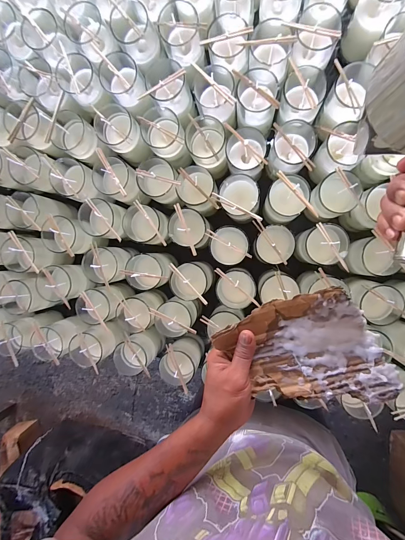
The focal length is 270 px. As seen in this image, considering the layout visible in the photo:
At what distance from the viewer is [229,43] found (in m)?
0.463

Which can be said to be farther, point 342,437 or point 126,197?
point 342,437

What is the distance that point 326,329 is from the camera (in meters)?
0.316

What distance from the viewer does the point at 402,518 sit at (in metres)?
1.114

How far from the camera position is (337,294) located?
29.0cm

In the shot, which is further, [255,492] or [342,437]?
[342,437]

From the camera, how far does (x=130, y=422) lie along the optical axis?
138.7cm

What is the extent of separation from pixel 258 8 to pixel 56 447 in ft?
5.186

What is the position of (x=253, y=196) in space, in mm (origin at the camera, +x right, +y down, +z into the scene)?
(90, -128, 484)

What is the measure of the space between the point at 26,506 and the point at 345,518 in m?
1.300

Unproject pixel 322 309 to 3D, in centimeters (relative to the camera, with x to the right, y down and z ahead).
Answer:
(13.9, 4.6, 31.2)

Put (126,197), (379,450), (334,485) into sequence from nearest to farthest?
(334,485) → (126,197) → (379,450)

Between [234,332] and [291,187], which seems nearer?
[234,332]

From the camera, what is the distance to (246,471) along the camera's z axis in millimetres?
353

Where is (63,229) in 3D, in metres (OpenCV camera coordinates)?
(-0.271, -0.079, 0.549)

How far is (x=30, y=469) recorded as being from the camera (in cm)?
110.1

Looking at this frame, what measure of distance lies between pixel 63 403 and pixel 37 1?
1545 millimetres

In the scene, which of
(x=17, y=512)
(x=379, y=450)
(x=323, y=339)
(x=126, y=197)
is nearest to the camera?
(x=323, y=339)

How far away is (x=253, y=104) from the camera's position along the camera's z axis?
48.0cm

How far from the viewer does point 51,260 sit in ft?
1.821

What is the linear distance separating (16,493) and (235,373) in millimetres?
1273

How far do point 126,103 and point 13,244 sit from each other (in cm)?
32.9

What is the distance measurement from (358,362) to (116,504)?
1.060 ft
